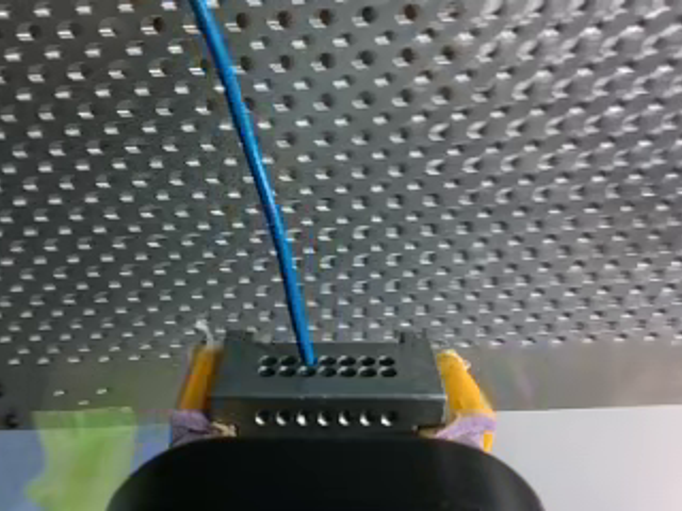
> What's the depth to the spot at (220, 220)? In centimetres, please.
35.7 cm
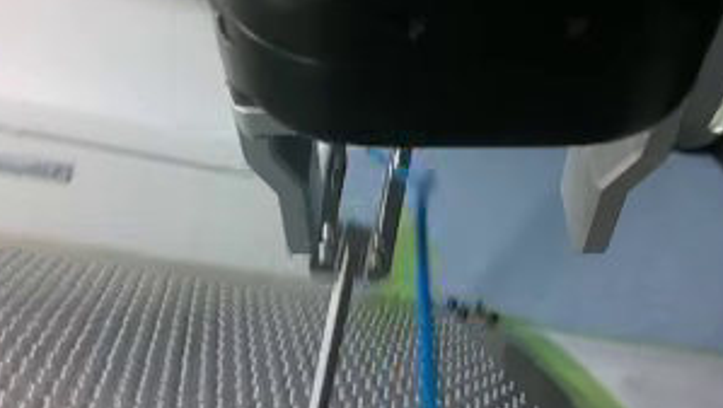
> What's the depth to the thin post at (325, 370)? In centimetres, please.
27.6 cm
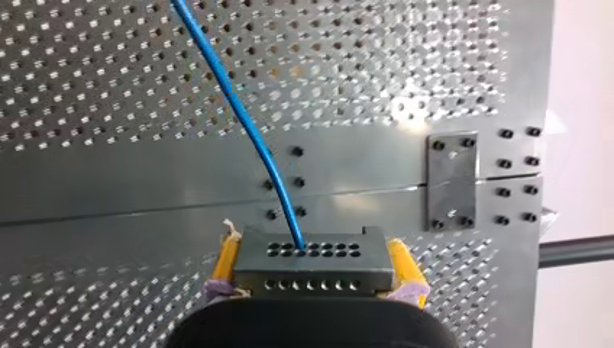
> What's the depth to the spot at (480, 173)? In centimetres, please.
44.9 cm
